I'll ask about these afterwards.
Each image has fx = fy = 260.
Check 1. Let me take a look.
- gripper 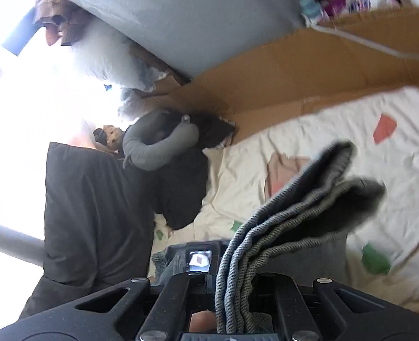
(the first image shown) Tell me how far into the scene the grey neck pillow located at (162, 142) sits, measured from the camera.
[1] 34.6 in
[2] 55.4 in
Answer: 1
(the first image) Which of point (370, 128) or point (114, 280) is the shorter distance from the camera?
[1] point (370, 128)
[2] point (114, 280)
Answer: 1
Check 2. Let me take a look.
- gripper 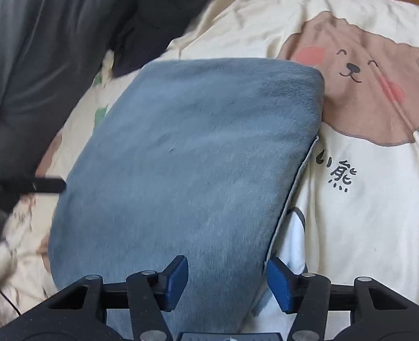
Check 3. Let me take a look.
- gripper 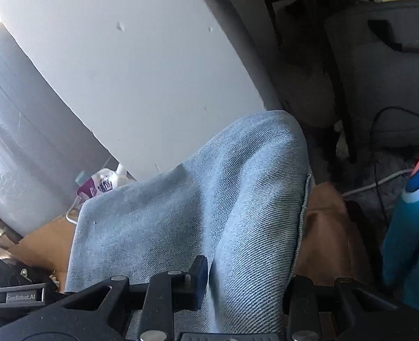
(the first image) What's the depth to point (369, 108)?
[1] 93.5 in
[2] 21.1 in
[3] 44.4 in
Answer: 2
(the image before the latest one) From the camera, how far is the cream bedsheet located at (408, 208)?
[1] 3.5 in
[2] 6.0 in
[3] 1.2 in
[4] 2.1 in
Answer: 2
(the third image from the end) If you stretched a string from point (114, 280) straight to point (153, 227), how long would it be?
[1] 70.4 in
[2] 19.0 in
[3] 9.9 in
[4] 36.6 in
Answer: 3
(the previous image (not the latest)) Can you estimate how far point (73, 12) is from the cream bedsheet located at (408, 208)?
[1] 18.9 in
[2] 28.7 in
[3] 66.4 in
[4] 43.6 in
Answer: 2
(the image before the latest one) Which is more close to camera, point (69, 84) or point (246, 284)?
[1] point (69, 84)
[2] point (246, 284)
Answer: 2
